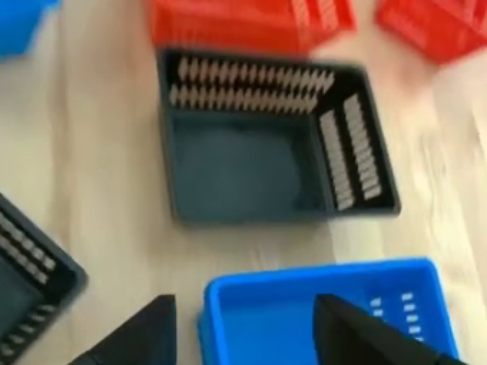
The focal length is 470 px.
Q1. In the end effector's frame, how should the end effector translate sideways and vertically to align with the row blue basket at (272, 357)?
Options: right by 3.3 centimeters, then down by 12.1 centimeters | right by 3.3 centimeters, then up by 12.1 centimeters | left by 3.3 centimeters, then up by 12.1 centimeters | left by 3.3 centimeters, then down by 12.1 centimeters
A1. right by 3.3 centimeters, then down by 12.1 centimeters

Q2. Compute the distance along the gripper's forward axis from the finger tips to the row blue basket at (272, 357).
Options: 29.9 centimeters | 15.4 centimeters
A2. 15.4 centimeters

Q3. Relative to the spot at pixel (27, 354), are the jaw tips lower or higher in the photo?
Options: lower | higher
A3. higher

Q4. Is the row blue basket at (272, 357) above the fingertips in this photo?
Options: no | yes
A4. no

